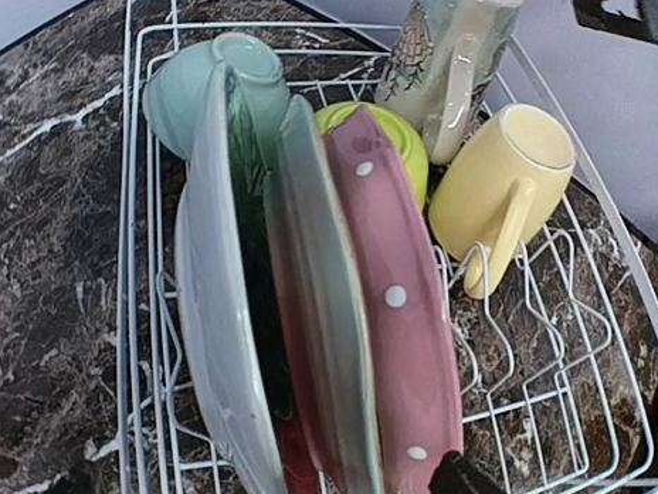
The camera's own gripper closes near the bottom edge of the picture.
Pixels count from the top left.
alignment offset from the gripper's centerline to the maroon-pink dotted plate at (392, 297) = right: 1.4 inches, up: 0.4 inches
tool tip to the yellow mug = 9.2 inches
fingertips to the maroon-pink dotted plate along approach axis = 2.3 inches
